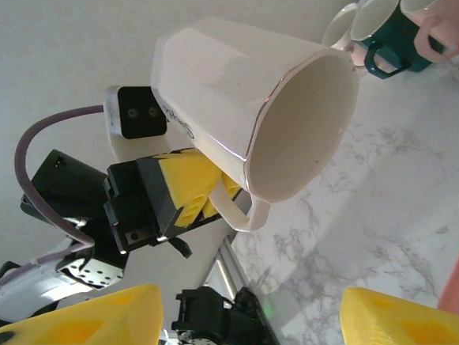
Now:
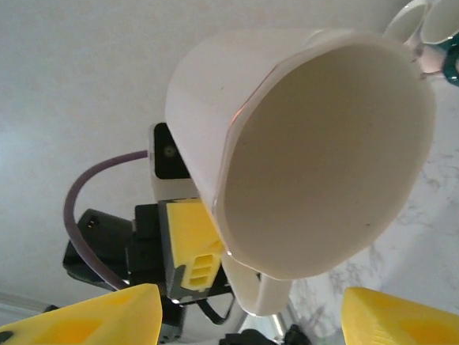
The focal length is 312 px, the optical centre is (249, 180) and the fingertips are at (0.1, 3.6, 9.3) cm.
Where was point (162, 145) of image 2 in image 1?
[126, 108]
